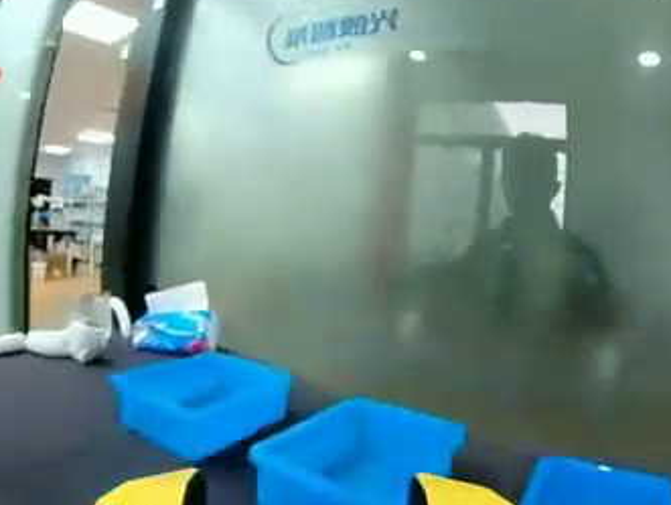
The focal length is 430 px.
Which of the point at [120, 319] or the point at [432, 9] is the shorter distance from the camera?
the point at [432, 9]

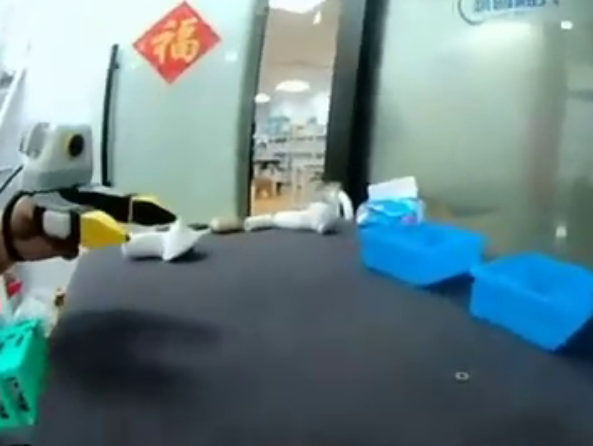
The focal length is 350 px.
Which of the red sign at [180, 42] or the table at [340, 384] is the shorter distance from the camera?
the table

